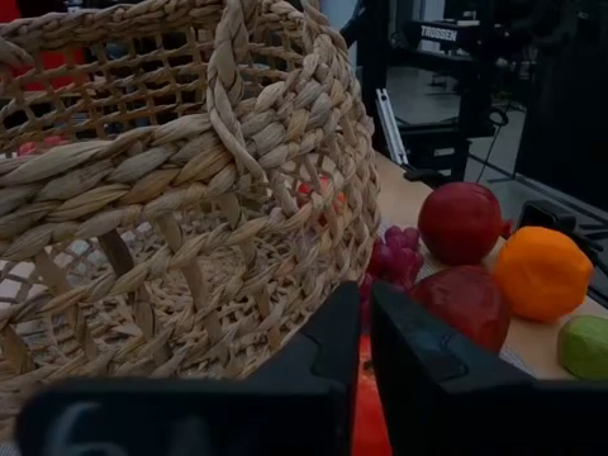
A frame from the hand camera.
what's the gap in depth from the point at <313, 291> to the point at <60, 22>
0.102 m
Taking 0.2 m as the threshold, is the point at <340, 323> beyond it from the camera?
nope
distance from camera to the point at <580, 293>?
0.335 m
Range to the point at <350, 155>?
0.209 m
